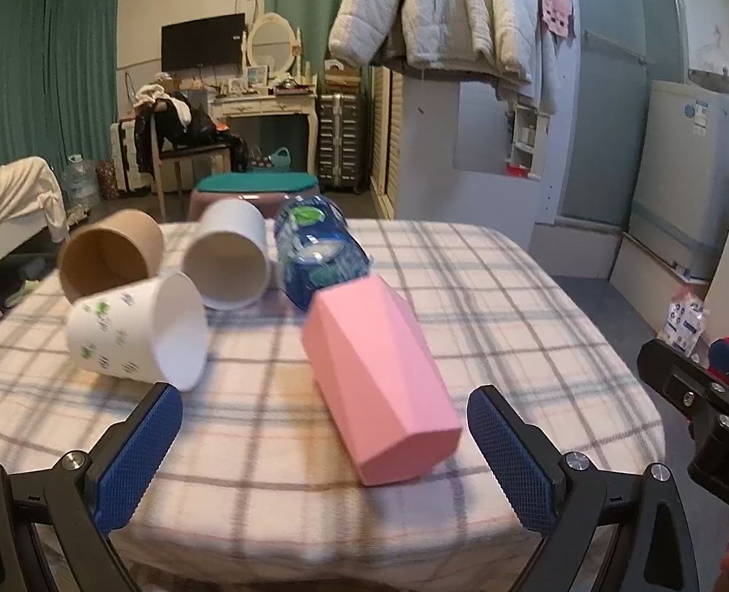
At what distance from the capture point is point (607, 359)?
0.785 feet

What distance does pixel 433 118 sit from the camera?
3.617 feet

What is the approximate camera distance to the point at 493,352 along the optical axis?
0.25m

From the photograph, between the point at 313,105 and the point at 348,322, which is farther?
the point at 313,105

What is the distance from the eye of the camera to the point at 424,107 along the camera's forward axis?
1.08m

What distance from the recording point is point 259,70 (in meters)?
2.12

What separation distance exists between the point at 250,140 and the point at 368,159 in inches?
34.69

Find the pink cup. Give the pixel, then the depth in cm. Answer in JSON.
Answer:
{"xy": [380, 382], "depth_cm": 14.5}

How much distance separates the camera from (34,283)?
1.05m

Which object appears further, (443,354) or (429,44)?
(429,44)

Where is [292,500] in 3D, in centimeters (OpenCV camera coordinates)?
(-3.2, 9.7, 14.3)

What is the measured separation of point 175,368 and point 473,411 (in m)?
0.16

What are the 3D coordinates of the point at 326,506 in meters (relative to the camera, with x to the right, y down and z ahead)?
(-0.015, 0.099, 0.142)

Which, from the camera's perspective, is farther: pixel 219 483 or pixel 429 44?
pixel 429 44

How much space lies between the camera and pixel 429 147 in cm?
116.2

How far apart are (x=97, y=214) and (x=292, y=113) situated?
62.93 inches

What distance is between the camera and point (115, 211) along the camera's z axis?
2.01 metres

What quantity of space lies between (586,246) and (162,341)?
5.779ft
